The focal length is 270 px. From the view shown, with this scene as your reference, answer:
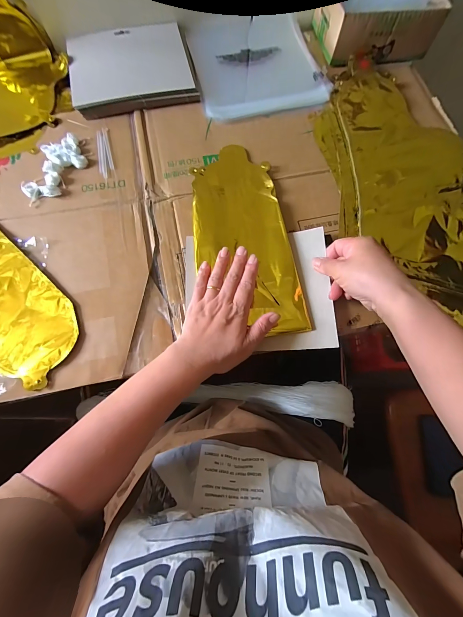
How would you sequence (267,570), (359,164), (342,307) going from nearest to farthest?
(267,570), (342,307), (359,164)

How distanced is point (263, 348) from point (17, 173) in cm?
45.8

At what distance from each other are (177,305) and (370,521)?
1.025 ft

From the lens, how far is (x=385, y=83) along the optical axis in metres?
0.47

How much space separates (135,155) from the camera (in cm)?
43.0

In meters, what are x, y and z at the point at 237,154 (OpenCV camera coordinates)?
(0.010, -0.241, 0.423)

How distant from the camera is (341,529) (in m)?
0.22

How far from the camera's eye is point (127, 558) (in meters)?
0.20

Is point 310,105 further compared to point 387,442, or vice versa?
point 387,442

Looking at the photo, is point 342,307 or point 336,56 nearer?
point 342,307

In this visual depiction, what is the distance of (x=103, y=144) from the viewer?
432 millimetres

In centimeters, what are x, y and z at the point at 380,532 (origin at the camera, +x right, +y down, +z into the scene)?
(13.7, 20.6, 24.8)

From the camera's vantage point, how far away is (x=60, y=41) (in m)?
0.49

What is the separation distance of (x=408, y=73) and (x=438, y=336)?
20.70 inches

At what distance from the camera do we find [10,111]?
0.49 metres

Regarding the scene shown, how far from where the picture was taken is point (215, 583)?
181 mm

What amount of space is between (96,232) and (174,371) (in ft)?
0.80

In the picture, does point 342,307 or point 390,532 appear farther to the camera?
point 342,307

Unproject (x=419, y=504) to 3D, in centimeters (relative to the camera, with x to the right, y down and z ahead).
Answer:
(40.5, 42.4, 58.3)

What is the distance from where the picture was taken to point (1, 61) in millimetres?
506

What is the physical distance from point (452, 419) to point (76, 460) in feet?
1.16

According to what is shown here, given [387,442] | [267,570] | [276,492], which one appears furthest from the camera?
[387,442]

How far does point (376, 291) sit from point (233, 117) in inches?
14.79
